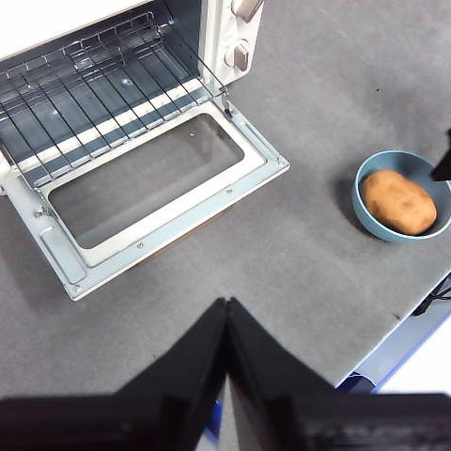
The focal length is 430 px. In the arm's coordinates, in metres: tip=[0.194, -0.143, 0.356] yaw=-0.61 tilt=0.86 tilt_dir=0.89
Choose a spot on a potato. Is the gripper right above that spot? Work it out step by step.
Potato: at (395, 199)
Where the gripper would land: (201, 422)
Gap right in the picture ≈ 0.221 m
Gap up in the picture ≈ 0.237 m
Picture right, in the arm's axes = (cos(yaw), sin(yaw)) = (cos(-0.61), sin(-0.61)) = (0.820, -0.573)
Picture up, in the arm's axes = (-sin(yaw), cos(yaw)) = (0.573, 0.820)
Move = gap right × picture right + gap up × picture up = 0.221 × (0.820, -0.573) + 0.237 × (0.573, 0.820) = (0.317, 0.068) m
Goal = tip + move = (0.194, -0.143) + (0.317, 0.068) = (0.511, -0.075) m
Distance to move = √(0.317² + 0.068²) = 0.324 m
Lined up (within 0.02 m)? 0.324 ≥ 0.02, so no
